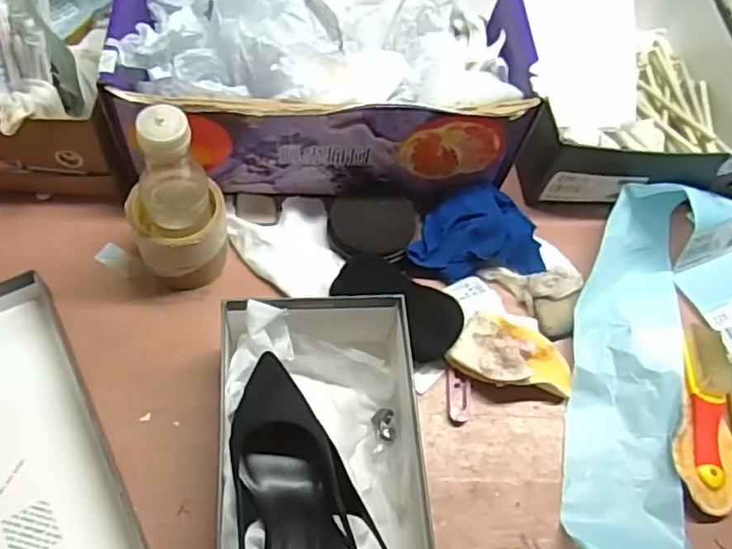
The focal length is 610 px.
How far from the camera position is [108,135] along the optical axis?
576mm

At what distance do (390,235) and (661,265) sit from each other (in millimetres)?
290

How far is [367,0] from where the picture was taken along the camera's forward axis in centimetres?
62.6

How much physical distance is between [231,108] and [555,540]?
0.47 meters

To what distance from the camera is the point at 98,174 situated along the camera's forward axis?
62.4cm

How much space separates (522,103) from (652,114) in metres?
0.27

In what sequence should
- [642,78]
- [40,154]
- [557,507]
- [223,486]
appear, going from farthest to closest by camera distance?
[642,78]
[40,154]
[557,507]
[223,486]

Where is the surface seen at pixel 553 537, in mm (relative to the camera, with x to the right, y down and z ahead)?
(157, 224, 524)

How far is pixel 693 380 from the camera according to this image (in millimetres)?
591

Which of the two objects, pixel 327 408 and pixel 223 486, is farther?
pixel 327 408

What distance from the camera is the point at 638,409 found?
0.59 metres

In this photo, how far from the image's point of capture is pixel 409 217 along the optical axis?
644mm

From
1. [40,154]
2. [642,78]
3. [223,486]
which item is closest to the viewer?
[223,486]

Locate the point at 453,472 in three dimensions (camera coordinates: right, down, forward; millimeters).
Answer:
(76, 177, 545)

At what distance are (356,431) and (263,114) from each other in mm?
295

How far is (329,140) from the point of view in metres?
0.59

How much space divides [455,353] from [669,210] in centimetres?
30.3

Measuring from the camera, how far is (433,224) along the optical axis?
0.65 m

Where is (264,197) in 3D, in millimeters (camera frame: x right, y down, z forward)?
(-111, -82, 665)

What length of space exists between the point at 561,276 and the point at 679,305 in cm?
11.6

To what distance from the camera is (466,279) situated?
64.3 centimetres

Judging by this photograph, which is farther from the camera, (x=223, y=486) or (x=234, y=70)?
(x=234, y=70)

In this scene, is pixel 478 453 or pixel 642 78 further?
pixel 642 78
